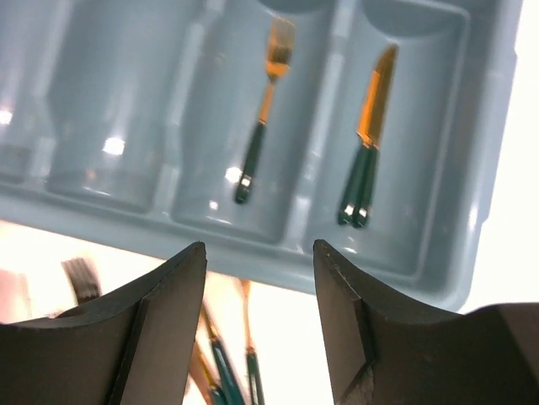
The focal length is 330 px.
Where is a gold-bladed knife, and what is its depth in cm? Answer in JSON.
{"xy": [354, 208], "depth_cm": 33.1}
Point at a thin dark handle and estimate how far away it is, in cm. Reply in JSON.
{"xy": [356, 177], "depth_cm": 33.3}
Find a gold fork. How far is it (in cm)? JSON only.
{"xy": [281, 31], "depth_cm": 34.4}
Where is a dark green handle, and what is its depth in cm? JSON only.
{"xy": [244, 187], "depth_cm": 33.5}
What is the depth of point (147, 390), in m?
0.08
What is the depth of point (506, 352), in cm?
3.2
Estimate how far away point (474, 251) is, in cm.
24.9
